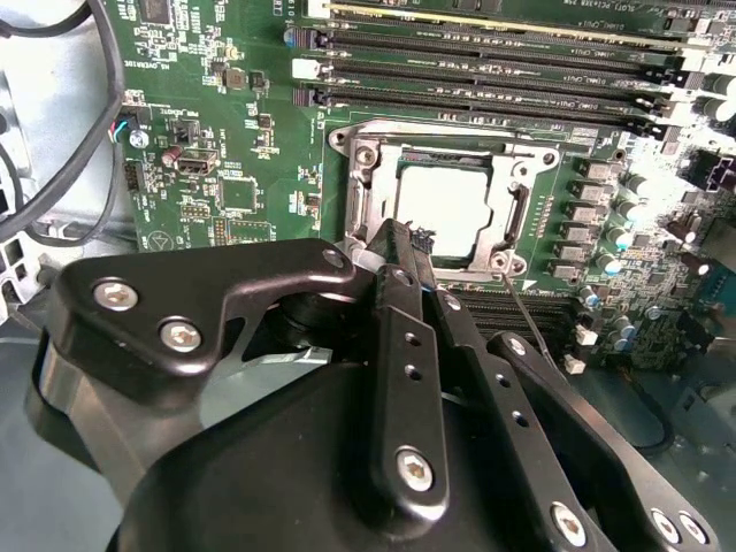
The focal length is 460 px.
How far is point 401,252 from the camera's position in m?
0.146

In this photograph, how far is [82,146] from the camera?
0.163m

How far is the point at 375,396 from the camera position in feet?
0.254

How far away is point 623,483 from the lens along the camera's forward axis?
0.084 metres

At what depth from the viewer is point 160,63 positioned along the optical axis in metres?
0.183

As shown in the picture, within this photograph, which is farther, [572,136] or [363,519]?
[572,136]

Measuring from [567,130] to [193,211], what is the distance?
174 millimetres

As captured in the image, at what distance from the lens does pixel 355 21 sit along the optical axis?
0.173 meters

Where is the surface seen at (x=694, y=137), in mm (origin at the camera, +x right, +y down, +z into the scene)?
(145, -60, 200)

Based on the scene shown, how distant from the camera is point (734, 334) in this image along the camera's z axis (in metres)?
0.227

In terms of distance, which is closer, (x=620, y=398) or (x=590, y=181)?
(x=590, y=181)

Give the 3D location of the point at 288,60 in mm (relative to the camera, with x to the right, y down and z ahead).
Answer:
(-32, -86, 183)

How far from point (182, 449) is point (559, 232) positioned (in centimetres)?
20.4

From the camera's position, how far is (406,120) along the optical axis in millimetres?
194

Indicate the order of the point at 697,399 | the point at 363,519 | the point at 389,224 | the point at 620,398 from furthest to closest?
the point at 620,398 → the point at 697,399 → the point at 389,224 → the point at 363,519

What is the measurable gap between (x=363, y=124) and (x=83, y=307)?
0.149 meters

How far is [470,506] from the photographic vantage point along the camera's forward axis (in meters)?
0.070

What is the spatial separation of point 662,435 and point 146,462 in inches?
9.77

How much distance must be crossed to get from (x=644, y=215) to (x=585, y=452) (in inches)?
6.46

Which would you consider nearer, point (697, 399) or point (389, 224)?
point (389, 224)

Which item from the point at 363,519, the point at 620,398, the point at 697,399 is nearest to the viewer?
the point at 363,519

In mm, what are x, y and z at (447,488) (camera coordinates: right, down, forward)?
(12, 31, 65)

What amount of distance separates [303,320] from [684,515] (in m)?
0.084
